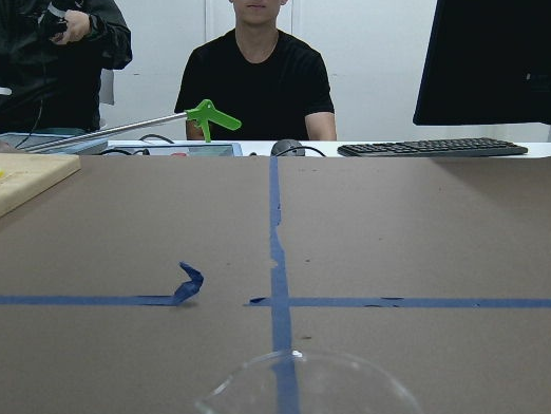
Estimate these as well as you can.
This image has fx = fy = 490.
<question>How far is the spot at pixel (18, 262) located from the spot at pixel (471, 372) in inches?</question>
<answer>Around 11.3 inches.</answer>
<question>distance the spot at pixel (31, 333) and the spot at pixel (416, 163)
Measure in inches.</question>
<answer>Around 20.3 inches.</answer>
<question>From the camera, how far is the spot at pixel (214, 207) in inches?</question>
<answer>Around 17.7 inches.</answer>
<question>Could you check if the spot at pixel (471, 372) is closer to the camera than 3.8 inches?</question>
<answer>No.</answer>
